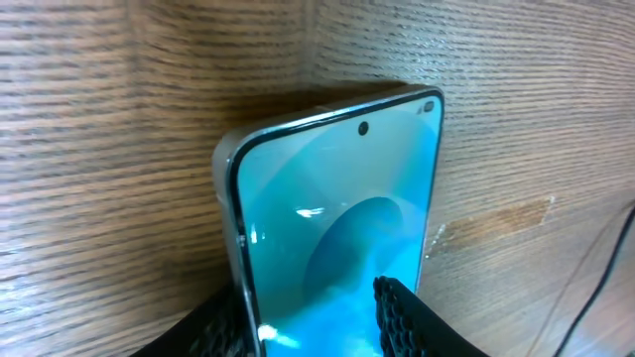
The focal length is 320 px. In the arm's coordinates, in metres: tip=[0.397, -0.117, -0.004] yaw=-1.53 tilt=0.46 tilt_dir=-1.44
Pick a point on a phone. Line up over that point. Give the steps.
Phone: at (324, 170)
Spot straight below the gripper: (315, 293)
Error right in the image ≈ 0.001 m
Error up in the image ≈ 0.041 m
Image right, in the arm's axes = (cos(yaw), sin(yaw)) = (cos(-1.53), sin(-1.53)) = (0.041, -0.999)
Image up, in the arm's axes = (-sin(yaw), cos(yaw)) = (0.999, 0.041)
Move = error right × image right + error up × image up = 0.001 × (0.041, -0.999) + 0.041 × (0.999, 0.041) = (0.041, 0.001) m
Target = tip + move = (0.397, -0.117) + (0.041, 0.001) = (0.438, -0.116) m
Length of the move = √(0.041² + 0.001²) = 0.041 m
Lined up before the move (within 0.02 m)? 0.041 ≥ 0.02, so no
